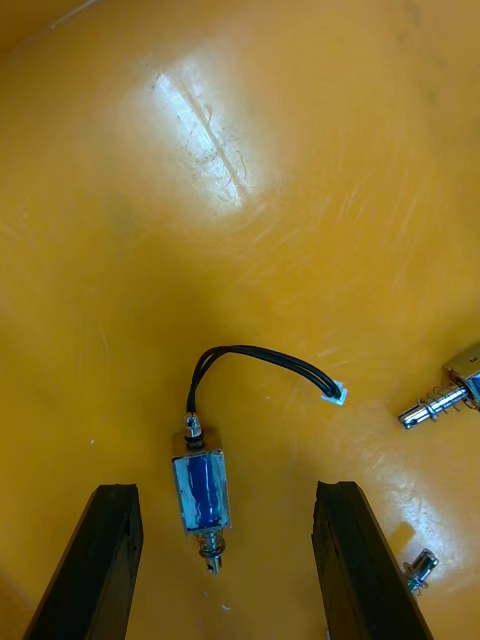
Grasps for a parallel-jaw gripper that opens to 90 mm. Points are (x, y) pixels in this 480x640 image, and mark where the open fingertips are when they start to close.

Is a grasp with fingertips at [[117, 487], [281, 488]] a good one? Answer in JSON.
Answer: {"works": true}

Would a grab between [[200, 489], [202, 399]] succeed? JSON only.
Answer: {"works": false, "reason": "too_narrow"}

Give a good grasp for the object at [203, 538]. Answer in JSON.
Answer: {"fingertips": [[139, 459], [260, 462]]}

